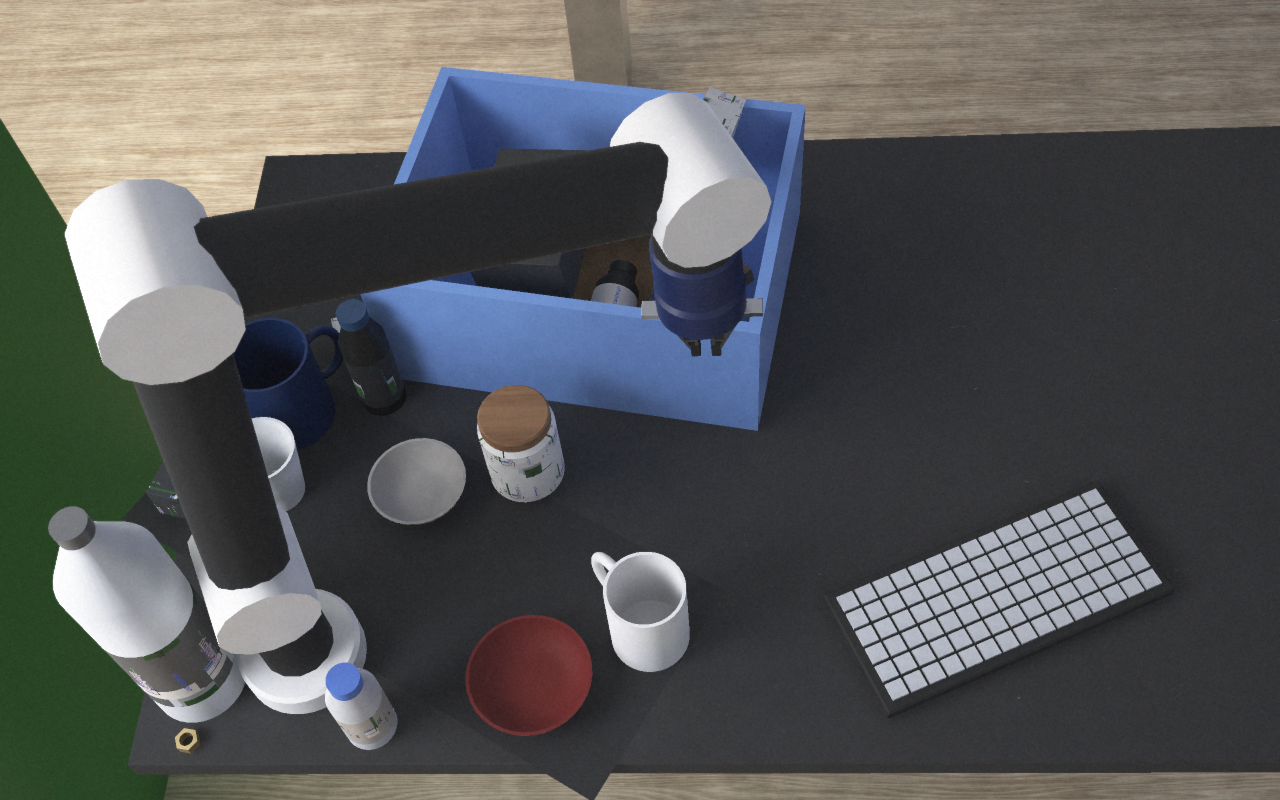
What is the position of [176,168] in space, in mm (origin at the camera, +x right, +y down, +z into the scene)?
(-951, -475, 2820)

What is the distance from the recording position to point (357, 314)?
4.407ft

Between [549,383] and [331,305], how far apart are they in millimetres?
293

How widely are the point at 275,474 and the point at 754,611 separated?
0.481m

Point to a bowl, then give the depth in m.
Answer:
(416, 481), 1.408 m

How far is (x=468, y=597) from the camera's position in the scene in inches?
52.64

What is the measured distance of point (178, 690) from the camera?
1.221 meters

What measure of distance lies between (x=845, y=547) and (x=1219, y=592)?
350 millimetres

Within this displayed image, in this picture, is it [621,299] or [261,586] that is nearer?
[261,586]

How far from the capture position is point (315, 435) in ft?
4.723

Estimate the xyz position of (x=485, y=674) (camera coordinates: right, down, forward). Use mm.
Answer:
(-144, 256, 1280)

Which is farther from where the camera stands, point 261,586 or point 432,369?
point 432,369

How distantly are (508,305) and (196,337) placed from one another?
0.503 m

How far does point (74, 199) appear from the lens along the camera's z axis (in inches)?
109.83

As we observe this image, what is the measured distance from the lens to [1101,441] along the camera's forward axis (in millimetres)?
1390

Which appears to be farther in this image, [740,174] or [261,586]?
[261,586]

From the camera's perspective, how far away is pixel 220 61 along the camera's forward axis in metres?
2.989

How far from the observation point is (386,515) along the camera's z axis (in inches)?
53.56

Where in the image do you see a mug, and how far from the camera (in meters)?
(274, 363), 1.457 meters
